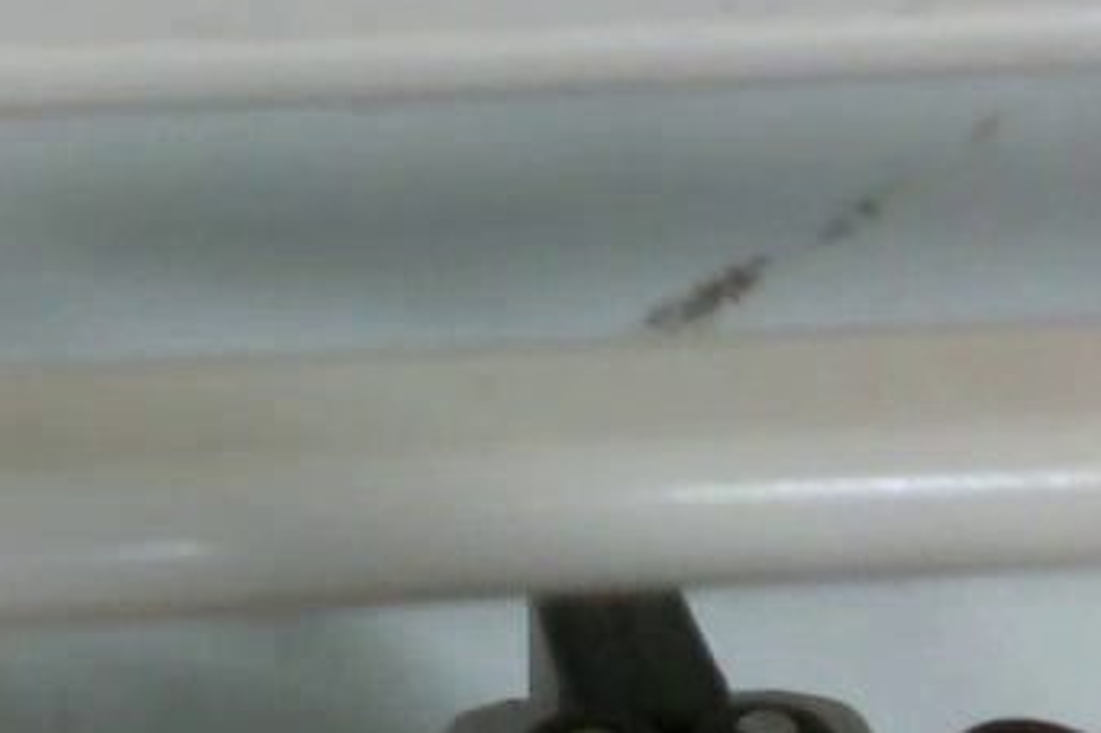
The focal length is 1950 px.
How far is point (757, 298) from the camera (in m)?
0.27
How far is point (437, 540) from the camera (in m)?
0.14
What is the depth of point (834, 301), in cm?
27.4
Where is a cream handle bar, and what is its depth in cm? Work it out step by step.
Location: (240, 524)
Opposite edges: (295, 361), (305, 603)
Span in pixels = sqrt((305 - 295)^2 + (603 - 361)^2) = 242 px
Actual span: about 1.7 cm
Depth = focal length * actual span / span in pixels = 1950 * 1.7 / 242 = 13.7 cm
